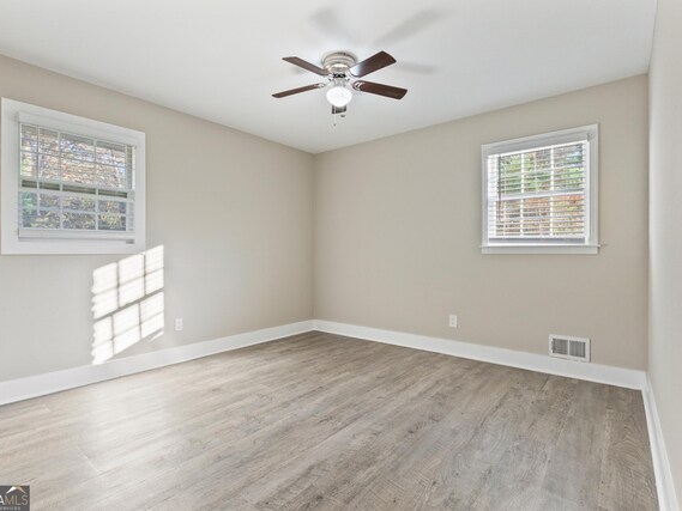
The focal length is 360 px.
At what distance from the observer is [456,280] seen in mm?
4005

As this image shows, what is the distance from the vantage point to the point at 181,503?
1.60 m

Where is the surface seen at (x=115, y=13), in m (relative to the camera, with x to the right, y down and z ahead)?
(-1.41, -1.52, 2.24)

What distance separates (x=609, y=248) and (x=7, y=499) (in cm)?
419

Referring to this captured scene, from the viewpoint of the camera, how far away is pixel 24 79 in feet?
9.09

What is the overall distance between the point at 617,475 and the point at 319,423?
1631 mm

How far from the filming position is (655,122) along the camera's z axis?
2407 millimetres

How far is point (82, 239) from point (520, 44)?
3.80 m

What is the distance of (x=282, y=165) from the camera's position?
4.92m

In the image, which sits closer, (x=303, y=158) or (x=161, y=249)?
(x=161, y=249)

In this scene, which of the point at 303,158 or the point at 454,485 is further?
the point at 303,158

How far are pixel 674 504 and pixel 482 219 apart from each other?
275 centimetres

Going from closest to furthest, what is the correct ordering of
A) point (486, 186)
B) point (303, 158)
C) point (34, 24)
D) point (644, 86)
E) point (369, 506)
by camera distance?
1. point (369, 506)
2. point (34, 24)
3. point (644, 86)
4. point (486, 186)
5. point (303, 158)

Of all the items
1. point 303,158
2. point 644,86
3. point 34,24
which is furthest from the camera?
point 303,158

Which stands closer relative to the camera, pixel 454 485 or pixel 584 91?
pixel 454 485

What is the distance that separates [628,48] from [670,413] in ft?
8.12

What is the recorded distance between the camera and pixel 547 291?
3.42 meters

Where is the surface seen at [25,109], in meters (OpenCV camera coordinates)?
(-2.44, -1.13, 2.75)

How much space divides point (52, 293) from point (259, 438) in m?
2.17

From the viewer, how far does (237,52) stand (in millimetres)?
2652

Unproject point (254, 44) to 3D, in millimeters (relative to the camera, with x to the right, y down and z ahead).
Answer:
(-618, -1510, 2567)

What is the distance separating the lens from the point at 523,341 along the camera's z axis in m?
3.55

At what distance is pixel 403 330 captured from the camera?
4427 millimetres
